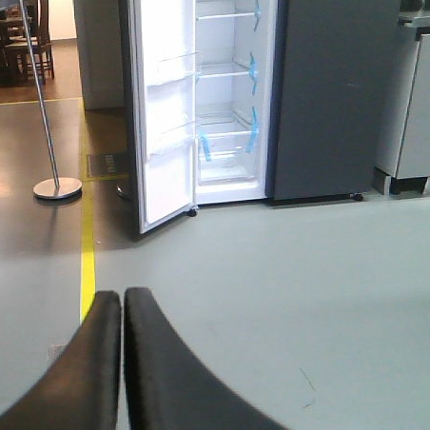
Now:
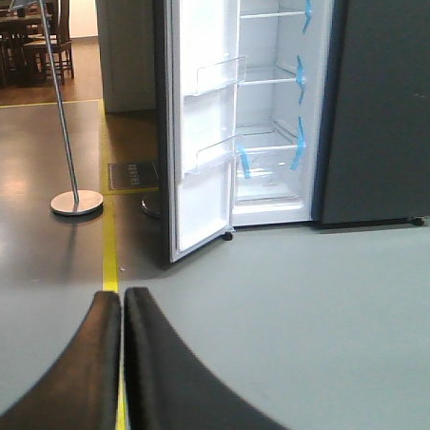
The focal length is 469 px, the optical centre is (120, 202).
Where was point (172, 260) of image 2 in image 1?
[142, 231]
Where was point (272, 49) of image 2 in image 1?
[230, 47]
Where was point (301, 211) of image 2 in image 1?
[256, 190]
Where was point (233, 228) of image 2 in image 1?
[197, 206]
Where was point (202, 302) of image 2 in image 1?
[167, 266]
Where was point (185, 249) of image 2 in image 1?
[153, 222]
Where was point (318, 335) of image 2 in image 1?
[263, 287]
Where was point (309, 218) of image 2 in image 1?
[263, 196]
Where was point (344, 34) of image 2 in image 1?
[287, 32]
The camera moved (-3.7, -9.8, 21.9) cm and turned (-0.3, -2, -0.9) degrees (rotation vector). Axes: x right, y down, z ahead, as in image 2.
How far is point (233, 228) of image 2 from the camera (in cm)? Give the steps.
Same point in image 1: (197, 206)
Lens distortion: small
Without the rotation = (197, 206) rotated by (0.3, 2, 0.9) degrees = (214, 205)
Parallax in y = 205 − 228 = -23 px
Pixels from centre = 205 − 202 = 3 px
Depth = (focal length × move down − pixels from centre × move ahead) ÷ parallax = (469 × (-9.8) − 3 × 21.9) ÷ (-23) = (-4596.2 − 65.7) ÷ (-23) = -4661.9 ÷ (-23) = 202.7 cm
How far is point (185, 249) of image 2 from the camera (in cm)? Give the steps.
Same point in image 1: (153, 222)
Lens distortion: small
Without the rotation = (153, 222) rotated by (0.3, 2, 0.9) degrees = (169, 220)
Parallax in y = 220 − 249 = -29 px
Pixels from centre = 220 − 202 = 18 px
Depth = (focal length × move down − pixels from centre × move ahead) ÷ parallax = (469 × (-9.8) − 18 × 21.9) ÷ (-29) = (-4596.2 − 394.2) ÷ (-29) = -4990.4 ÷ (-29) = 172.1 cm
